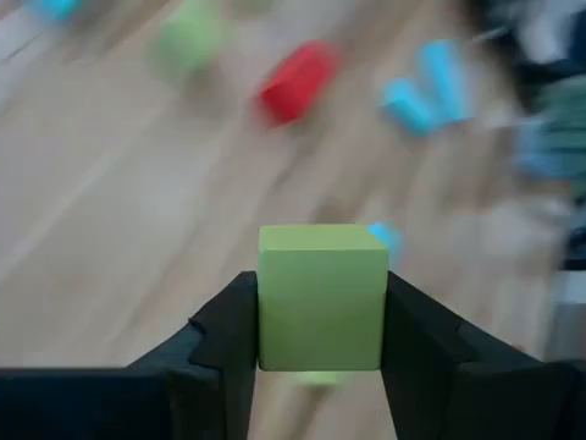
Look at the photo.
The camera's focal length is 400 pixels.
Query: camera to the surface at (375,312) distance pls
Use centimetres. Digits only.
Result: 9.0
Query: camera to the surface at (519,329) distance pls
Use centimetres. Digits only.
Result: 49.1
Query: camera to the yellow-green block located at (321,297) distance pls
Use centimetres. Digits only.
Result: 8.7
